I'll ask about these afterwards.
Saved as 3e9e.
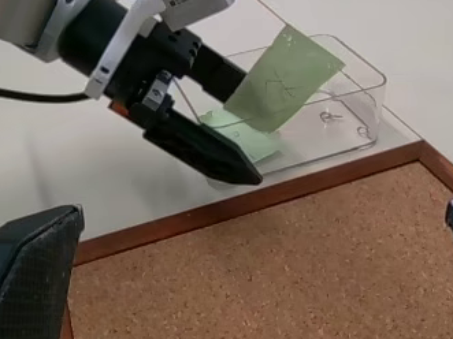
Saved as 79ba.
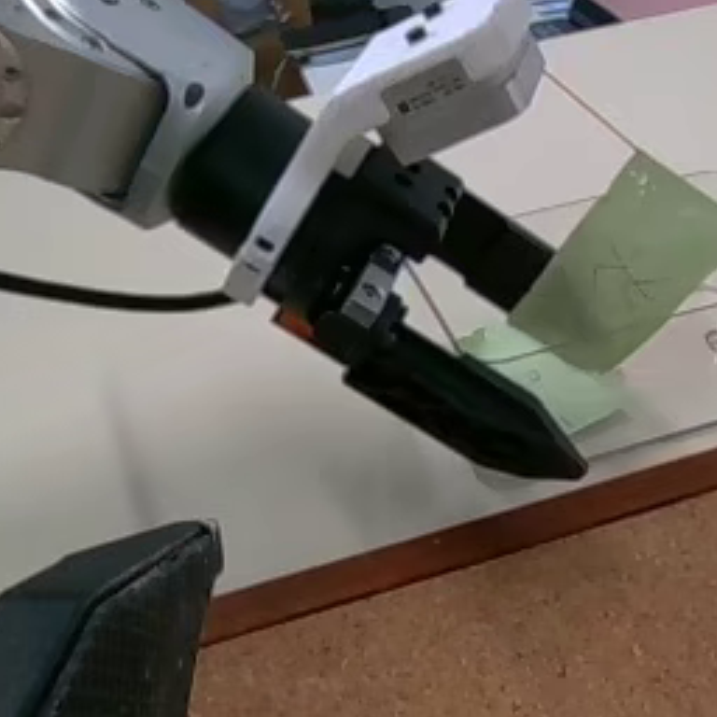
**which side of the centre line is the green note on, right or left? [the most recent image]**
Right.

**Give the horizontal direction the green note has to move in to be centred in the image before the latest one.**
Left.

